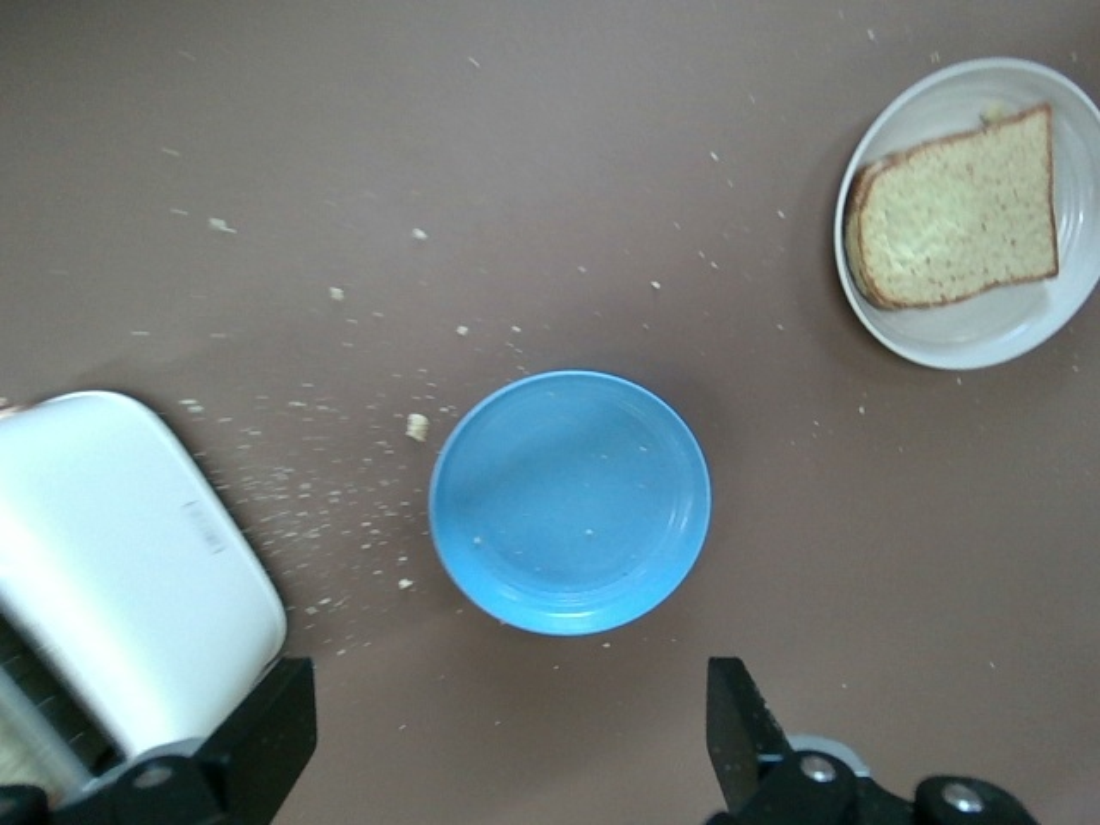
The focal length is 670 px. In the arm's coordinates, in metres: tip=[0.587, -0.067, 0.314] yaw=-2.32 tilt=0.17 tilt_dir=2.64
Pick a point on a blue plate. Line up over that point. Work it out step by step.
Blue plate: pixel (571, 502)
Spot straight below the gripper: (520, 399)
Gap right in the image ≈ 0.034 m
Gap up in the image ≈ -0.080 m
Image right, in the arm's axes = (cos(yaw), sin(yaw)) = (cos(-2.32), sin(-2.32)) = (-0.681, -0.732)
Image up, in the arm's axes = (-sin(yaw), cos(yaw)) = (0.732, -0.681)
Move = gap right × image right + gap up × image up = 0.034 × (-0.681, -0.732) + (-0.080) × (0.732, -0.681) = (-0.082, 0.030) m
New position = tip + move = (0.587, -0.067) + (-0.082, 0.030) = (0.505, -0.037) m
Length of the move = √((-0.082)² + 0.030²) = 0.087 m
Lined up before the move (within 0.02 m)? 0.087 ≥ 0.02, so no
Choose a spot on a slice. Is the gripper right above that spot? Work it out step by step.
Slice: pixel (949, 222)
Spot straight below the gripper: (520, 399)
Gap right in the image ≈ 0.292 m
Gap up in the image ≈ 0.112 m
Image right, in the arm's axes = (cos(yaw), sin(yaw)) = (cos(-2.32), sin(-2.32)) = (-0.681, -0.732)
Image up, in the arm's axes = (-sin(yaw), cos(yaw)) = (0.732, -0.681)
Move = gap right × image right + gap up × image up = 0.292 × (-0.681, -0.732) + 0.112 × (0.732, -0.681) = (-0.117, -0.290) m
New position = tip + move = (0.587, -0.067) + (-0.117, -0.290) = (0.470, -0.357) m
Length of the move = √((-0.117)² + (-0.290)²) = 0.313 m
Lined up (within 0.02 m)? 0.313 ≥ 0.02, so no
